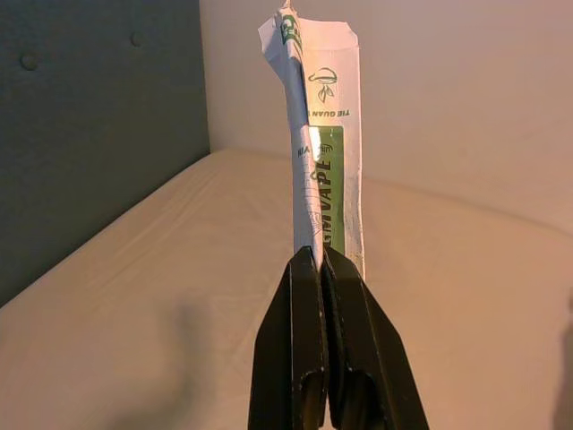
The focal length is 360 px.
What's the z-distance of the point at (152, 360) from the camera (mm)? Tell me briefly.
The camera is separated from the point at (152, 360) by 512 millimeters.

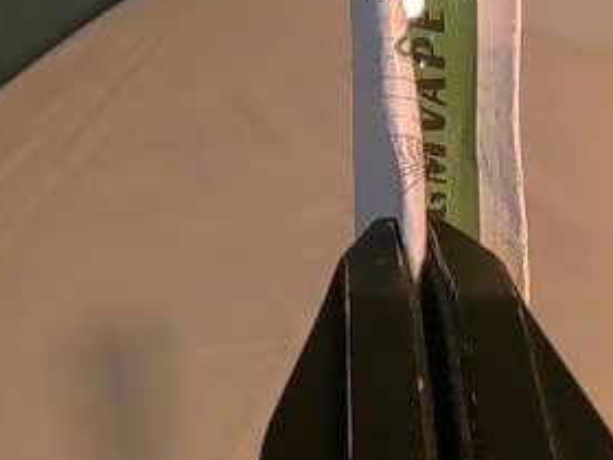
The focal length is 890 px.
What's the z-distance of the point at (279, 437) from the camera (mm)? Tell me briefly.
The camera is separated from the point at (279, 437) by 78 millimeters.

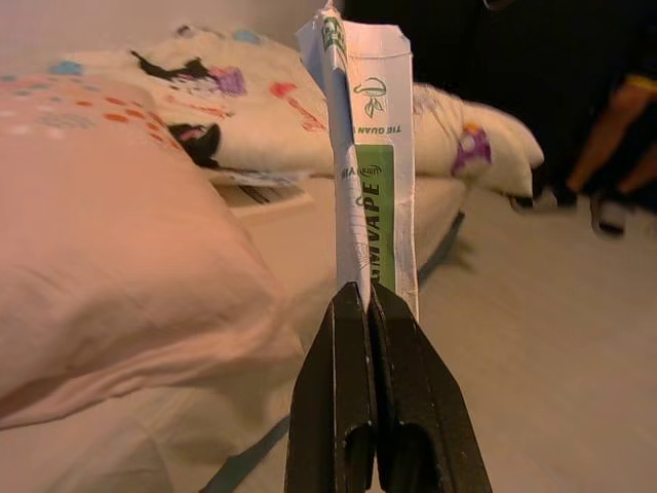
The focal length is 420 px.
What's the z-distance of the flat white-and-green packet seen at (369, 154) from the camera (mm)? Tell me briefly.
The camera is separated from the flat white-and-green packet seen at (369, 154) by 140 millimeters.

